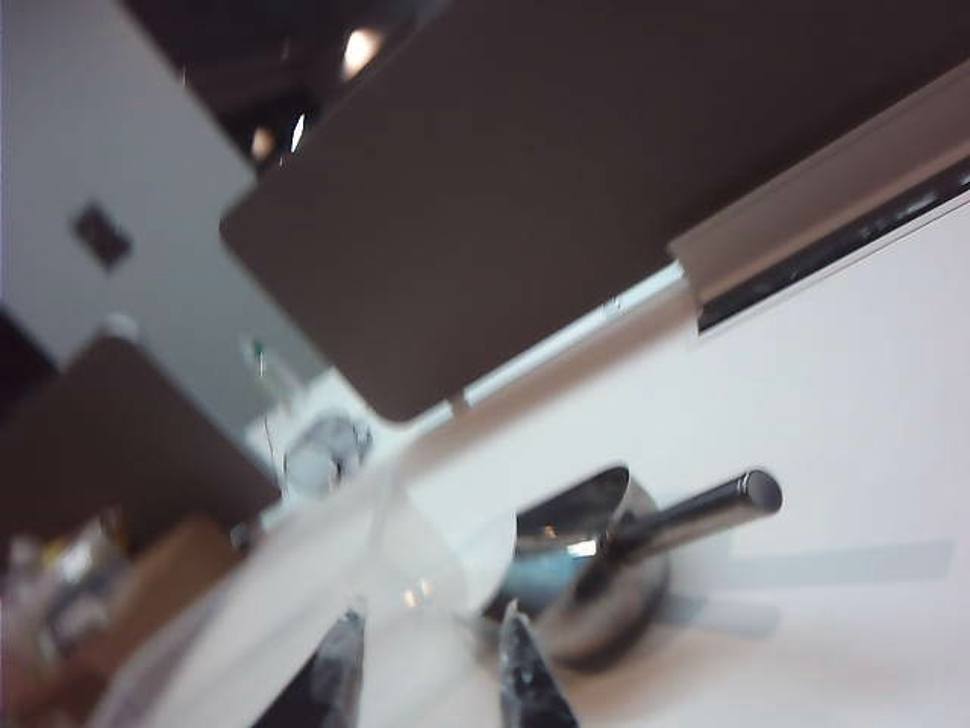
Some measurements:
Distance from the end of the fingers to the blurred scoop at x=608, y=583, please.
Answer: 26.9 cm.
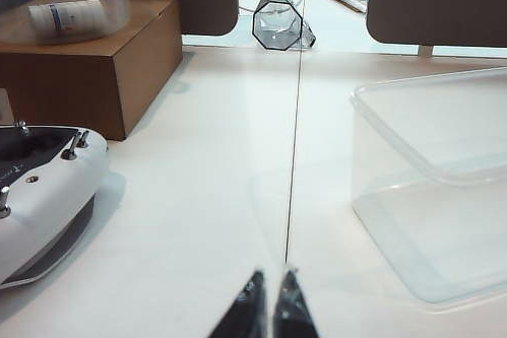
Distance from the end of the fingers to the cardboard box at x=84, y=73, please.
Answer: 43.9 cm.
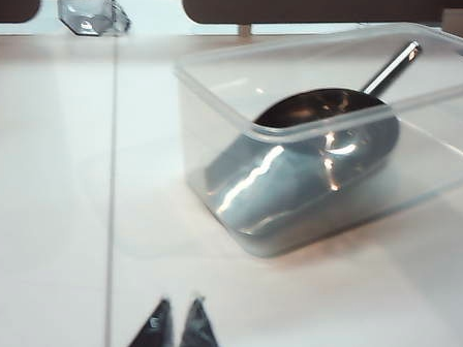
Distance from the end of the fingers to the box at x=343, y=52, please.
Answer: 39.5 cm.
